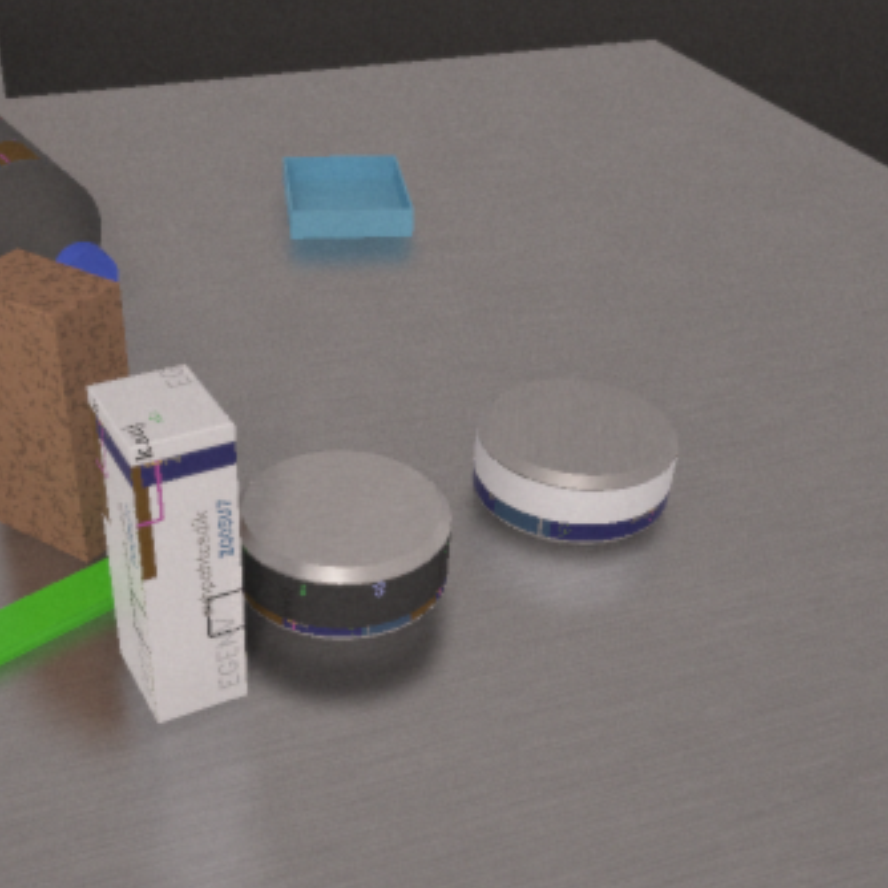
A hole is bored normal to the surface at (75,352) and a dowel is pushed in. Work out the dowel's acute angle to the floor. ~0°
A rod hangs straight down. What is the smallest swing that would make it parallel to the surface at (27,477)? ~0°
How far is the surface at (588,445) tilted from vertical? ~90°
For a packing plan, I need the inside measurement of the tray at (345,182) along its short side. ~2.8 in
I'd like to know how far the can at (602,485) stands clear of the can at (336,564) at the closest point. ~1.3 in
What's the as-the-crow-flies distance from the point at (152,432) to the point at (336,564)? ~4.1 in
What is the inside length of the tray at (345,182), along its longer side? ~3.4 in
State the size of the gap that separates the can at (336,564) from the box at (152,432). ~0.7 in
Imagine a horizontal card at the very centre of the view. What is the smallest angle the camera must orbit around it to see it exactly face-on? ~57°
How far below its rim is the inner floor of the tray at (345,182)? ~0.6 in
